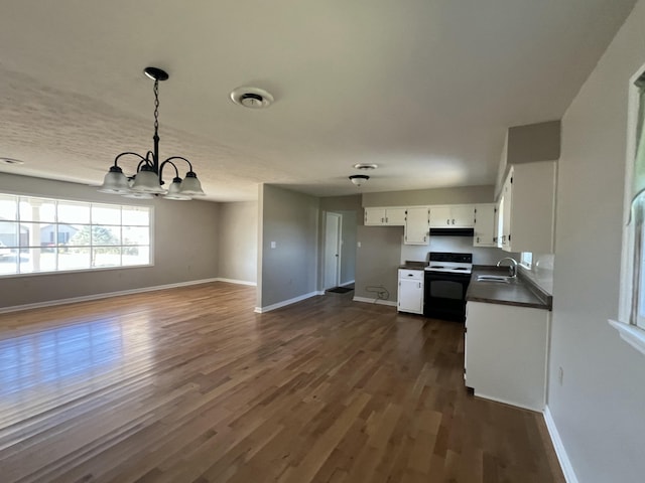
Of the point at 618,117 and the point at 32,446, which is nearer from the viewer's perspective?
the point at 618,117

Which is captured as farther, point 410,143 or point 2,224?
point 2,224

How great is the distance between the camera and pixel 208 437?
2062 millimetres

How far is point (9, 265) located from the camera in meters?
5.18

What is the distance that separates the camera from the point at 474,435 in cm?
213

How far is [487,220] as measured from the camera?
16.7 ft

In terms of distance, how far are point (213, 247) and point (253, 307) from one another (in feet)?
12.3

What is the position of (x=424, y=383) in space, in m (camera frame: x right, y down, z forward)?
(1.01, 1.41, 2.89)

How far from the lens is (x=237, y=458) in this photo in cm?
187

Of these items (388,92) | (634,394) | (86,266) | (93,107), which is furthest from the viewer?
(86,266)

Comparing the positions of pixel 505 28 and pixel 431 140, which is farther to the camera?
pixel 431 140

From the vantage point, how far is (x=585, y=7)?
1.17 metres

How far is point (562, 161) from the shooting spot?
218cm

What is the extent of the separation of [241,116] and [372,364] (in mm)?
2850

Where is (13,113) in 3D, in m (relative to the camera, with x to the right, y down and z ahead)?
(-2.59, -1.08, 2.45)

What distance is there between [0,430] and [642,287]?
383 cm

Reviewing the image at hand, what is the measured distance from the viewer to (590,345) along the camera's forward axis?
1.57m

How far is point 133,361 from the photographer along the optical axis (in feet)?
10.7

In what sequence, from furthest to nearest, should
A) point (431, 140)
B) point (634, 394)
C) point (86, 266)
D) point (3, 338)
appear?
point (86, 266) > point (3, 338) > point (431, 140) > point (634, 394)

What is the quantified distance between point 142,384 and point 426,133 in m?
3.53

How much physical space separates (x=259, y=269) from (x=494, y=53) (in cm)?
471

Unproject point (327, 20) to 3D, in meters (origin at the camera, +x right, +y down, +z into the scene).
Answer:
(0.02, -0.97, 1.29)

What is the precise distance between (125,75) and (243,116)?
0.80m
